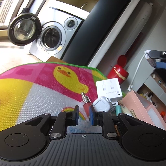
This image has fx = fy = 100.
Give the depth of the white charger seen at (102, 105) relative to the camera. (Unit: millimetres)
=> Roughly 213 millimetres.
Give the depth of the pink lip gloss tube seen at (86, 104) relative to the camera. (Unit: millimetres)
=> Roughly 214 millimetres.
Give the depth of the adapter seen at (147, 56) relative to the camera. (Unit: millimetres)
=> Roughly 166 millimetres.
Give the depth of the duck play mat seen at (32, 92) relative to the camera. (Unit: millimetres)
=> Roughly 168 millimetres.
Give the depth of point (101, 41) relative to the camera. (Unit: millimetres)
=> Roughly 1114 millimetres.
Give the depth of point (85, 91) relative to the camera. (Unit: millimetres)
=> Roughly 285 millimetres.
If I'm looking through this camera, how far away is point (147, 62)? (Unit: millimetres)
=> Roughly 1419 millimetres.
